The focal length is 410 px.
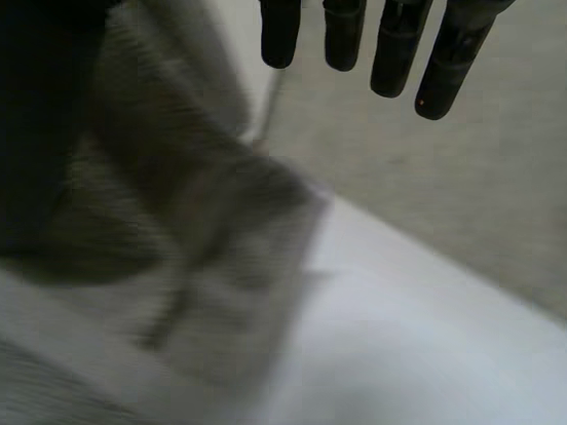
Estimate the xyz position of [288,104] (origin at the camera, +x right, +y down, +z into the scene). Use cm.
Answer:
(1.0, -23.0, 85.5)

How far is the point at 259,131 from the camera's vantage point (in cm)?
89.1

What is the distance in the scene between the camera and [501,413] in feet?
0.868

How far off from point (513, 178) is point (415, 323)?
0.286 metres

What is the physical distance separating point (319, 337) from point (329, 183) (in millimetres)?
503

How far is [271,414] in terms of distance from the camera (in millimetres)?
205

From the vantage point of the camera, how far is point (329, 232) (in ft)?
1.659

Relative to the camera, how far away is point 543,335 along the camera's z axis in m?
0.413

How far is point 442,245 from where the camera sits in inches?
23.20

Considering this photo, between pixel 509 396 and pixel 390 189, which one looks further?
pixel 390 189

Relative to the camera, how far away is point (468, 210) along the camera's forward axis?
1.843 ft

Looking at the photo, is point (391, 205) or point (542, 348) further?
point (391, 205)

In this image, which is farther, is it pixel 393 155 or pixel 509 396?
pixel 393 155

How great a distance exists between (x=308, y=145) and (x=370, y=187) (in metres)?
0.177

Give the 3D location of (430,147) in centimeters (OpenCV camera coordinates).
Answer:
(21.8, -9.7, 60.5)

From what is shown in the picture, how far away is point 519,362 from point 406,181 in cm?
34.4

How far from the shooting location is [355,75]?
2.351 feet
